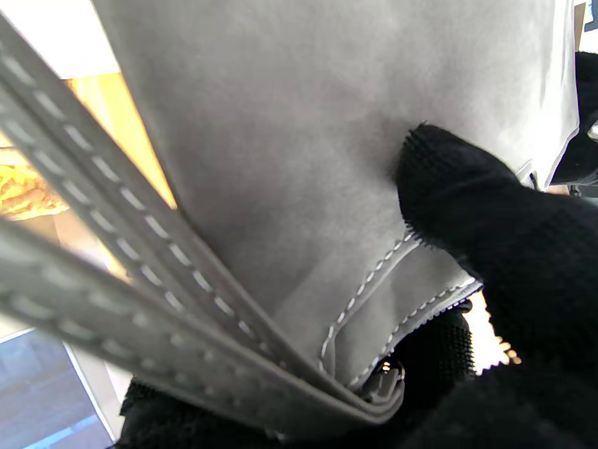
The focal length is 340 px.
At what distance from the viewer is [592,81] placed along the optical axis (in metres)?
0.204

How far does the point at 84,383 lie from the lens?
42.9 cm

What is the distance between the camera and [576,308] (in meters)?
0.049

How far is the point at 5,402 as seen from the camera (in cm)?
39.9

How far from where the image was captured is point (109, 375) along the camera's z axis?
17.25 inches

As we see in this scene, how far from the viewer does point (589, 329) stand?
0.047 m
